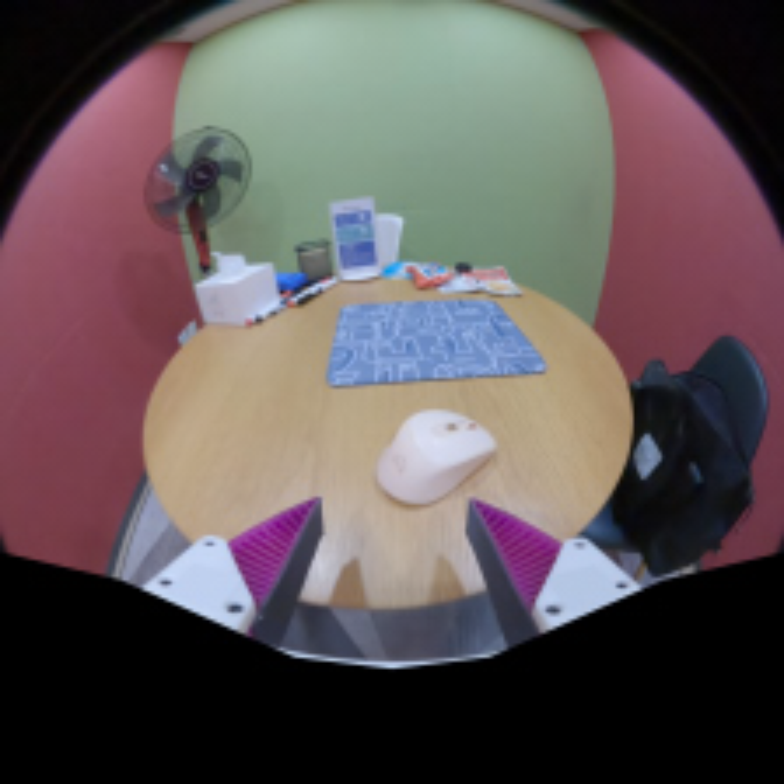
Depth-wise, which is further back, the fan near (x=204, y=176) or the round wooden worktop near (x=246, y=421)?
the fan
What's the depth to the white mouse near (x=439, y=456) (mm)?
237 mm
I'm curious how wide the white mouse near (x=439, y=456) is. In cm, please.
9.6 cm
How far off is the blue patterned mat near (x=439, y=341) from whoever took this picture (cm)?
45.0 cm
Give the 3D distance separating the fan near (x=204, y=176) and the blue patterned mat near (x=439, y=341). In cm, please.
102.1 cm
